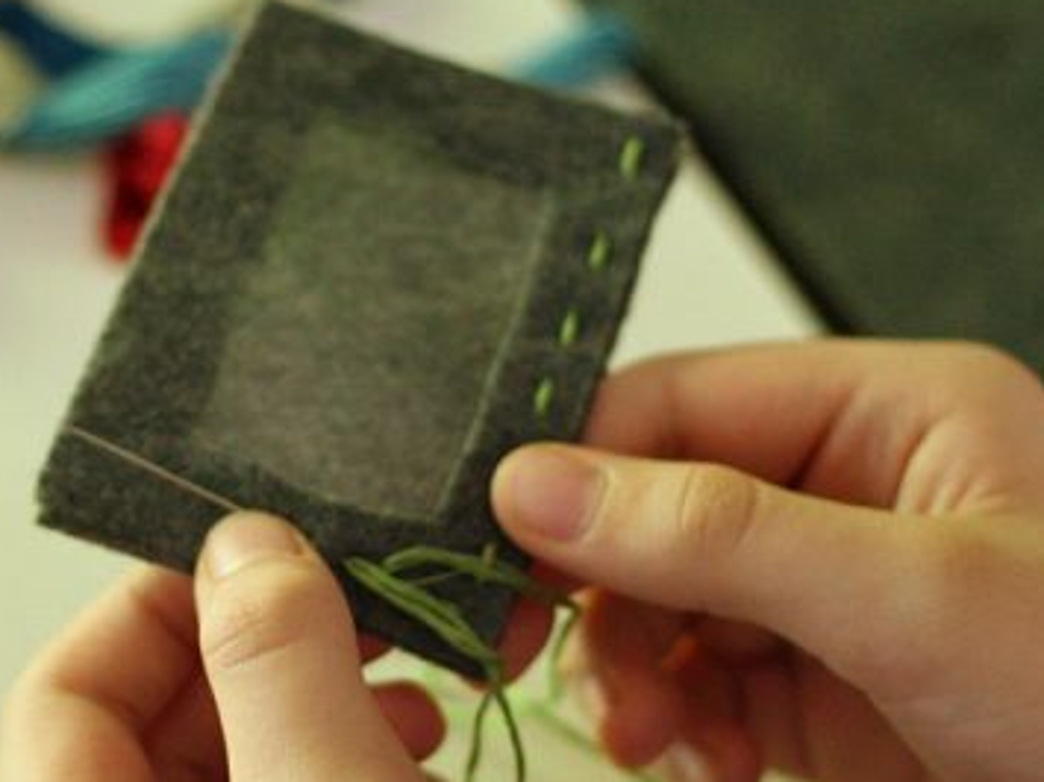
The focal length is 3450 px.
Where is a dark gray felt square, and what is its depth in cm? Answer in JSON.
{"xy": [357, 310], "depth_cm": 43.9}
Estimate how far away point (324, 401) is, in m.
0.434
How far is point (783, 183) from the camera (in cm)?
56.8
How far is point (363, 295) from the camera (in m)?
0.440
